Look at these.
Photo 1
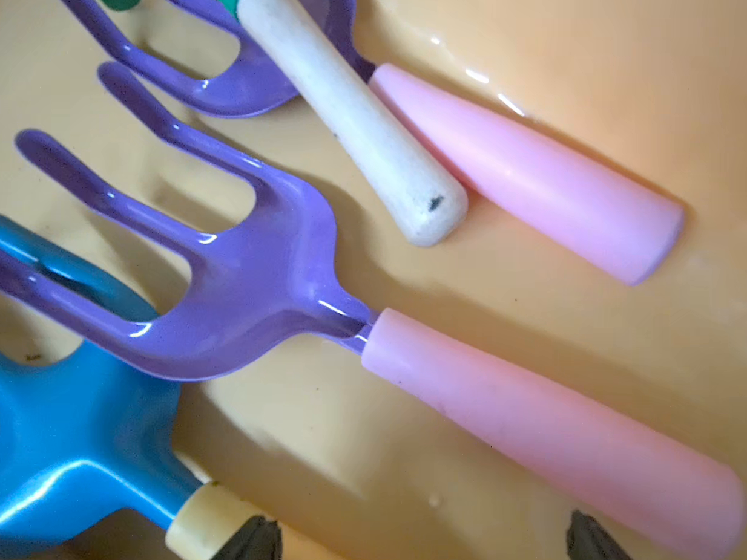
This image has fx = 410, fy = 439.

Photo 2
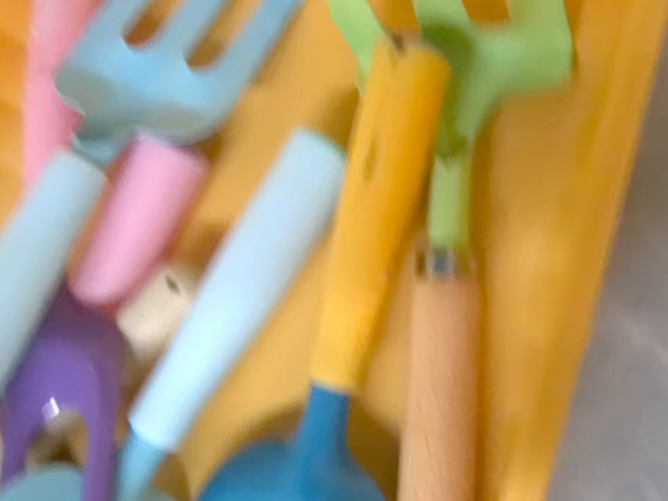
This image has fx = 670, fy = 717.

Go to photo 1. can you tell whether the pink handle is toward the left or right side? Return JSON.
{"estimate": "right"}

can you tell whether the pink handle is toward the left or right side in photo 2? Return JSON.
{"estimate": "left"}

